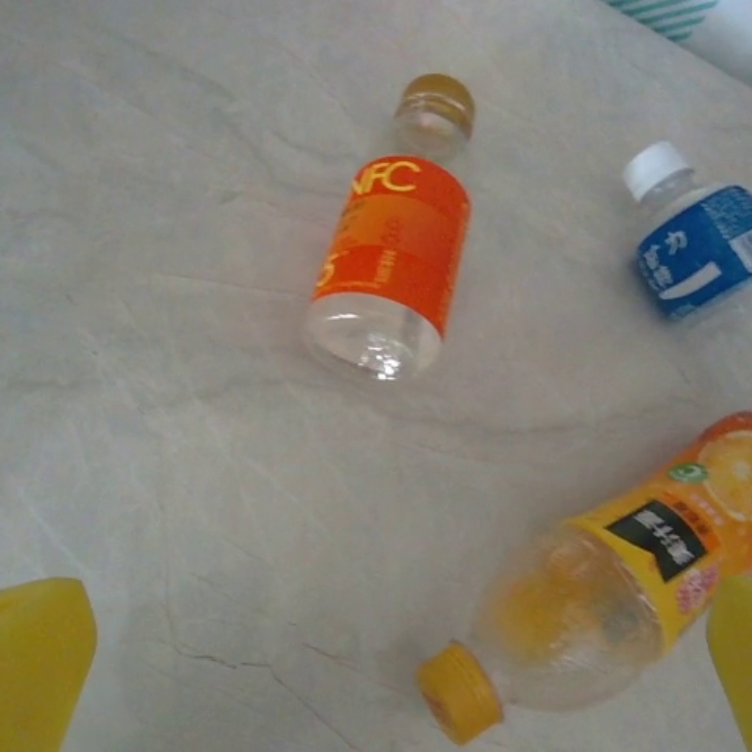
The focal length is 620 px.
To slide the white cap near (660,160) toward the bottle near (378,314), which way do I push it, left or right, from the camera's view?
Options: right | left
left
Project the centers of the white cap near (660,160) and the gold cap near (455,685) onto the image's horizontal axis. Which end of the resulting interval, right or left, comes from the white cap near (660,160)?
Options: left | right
right
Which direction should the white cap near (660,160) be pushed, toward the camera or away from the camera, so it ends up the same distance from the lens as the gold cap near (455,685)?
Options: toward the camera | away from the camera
toward the camera
